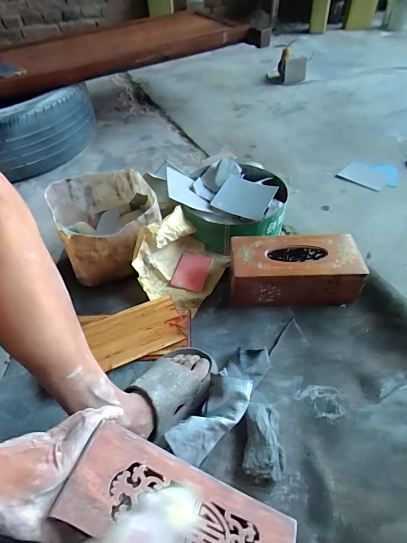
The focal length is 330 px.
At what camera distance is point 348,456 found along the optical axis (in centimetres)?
51.7

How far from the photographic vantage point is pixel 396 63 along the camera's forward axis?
1.684m

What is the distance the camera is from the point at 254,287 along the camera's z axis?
669mm

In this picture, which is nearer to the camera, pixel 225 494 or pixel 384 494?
pixel 225 494

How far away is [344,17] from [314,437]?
2.411m

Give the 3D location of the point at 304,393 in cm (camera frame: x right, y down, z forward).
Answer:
(17.6, 21.3, 58.4)

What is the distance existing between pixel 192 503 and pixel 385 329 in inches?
19.35

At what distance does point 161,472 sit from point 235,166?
73.6cm

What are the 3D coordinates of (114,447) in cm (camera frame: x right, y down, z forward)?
(-9.3, 18.3, 34.9)

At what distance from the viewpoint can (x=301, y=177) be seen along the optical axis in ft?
3.341

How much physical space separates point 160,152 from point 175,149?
0.191ft

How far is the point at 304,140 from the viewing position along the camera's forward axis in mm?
1149

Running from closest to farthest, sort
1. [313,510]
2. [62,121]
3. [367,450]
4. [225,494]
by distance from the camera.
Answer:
[225,494]
[313,510]
[367,450]
[62,121]

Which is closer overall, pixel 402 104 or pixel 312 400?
pixel 312 400

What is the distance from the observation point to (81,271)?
0.713 m

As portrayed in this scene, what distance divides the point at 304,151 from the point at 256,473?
97.4 cm

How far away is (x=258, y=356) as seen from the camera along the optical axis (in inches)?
24.21

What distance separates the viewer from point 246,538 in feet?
1.183

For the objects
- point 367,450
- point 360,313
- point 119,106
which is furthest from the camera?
point 119,106

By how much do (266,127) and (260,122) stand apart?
0.048 metres

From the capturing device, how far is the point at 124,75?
1633 millimetres

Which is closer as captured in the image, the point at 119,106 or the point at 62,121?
the point at 62,121

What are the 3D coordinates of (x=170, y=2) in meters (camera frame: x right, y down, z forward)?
(-0.204, -1.643, 2.041)
